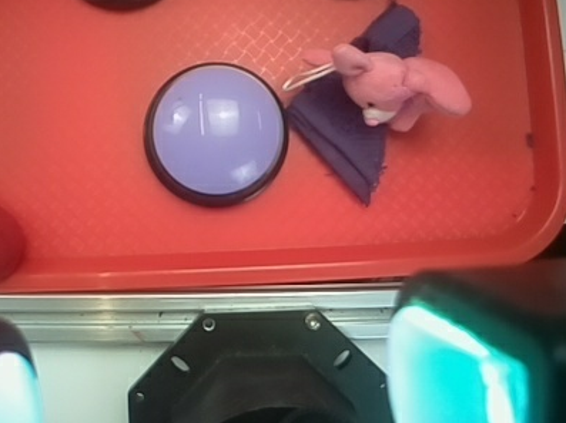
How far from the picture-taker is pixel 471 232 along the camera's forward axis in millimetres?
341

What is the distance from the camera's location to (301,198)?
1.060 feet

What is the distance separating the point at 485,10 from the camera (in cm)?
34.2

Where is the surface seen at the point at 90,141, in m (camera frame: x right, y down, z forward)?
(-0.129, -0.047, 0.303)

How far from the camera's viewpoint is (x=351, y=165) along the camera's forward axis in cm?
32.4

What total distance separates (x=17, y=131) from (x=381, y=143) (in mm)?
247

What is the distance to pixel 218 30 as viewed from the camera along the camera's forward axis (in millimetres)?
315

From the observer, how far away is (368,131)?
32.1 centimetres

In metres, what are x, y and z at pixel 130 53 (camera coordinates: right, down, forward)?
(-0.103, -0.108, 0.307)

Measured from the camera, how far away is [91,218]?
304 mm

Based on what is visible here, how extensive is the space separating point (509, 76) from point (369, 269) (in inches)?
6.82

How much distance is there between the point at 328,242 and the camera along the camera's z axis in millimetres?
327

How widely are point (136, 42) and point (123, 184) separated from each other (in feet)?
0.325

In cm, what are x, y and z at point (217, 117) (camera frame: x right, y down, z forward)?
(-3.9, -5.7, 28.3)

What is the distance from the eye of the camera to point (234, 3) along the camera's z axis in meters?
0.316

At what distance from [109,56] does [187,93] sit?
0.241ft

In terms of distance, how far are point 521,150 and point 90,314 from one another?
0.319 m

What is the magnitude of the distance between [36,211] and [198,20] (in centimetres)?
17.2
